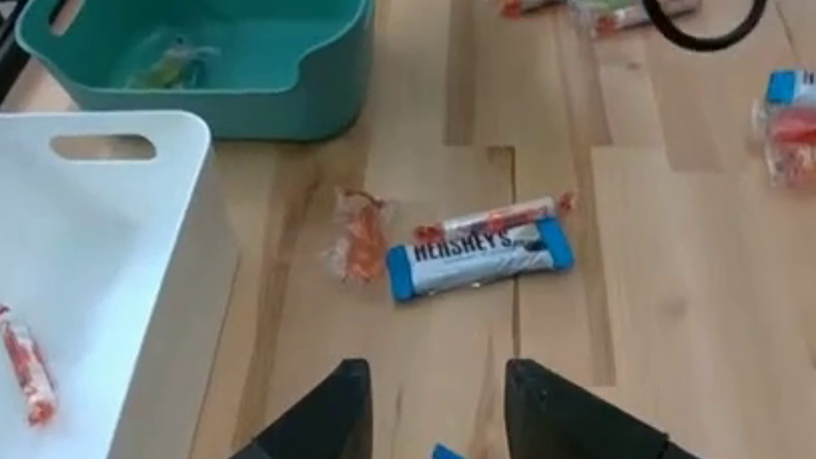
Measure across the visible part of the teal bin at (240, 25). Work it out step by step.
Actual size ≈ 20.8 cm
Endpoints: (19, 25), (371, 25)
Size in pixels = 371 − 19 = 352 px
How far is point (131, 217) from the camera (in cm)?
36.4
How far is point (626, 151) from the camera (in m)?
0.379
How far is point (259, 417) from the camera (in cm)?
30.4
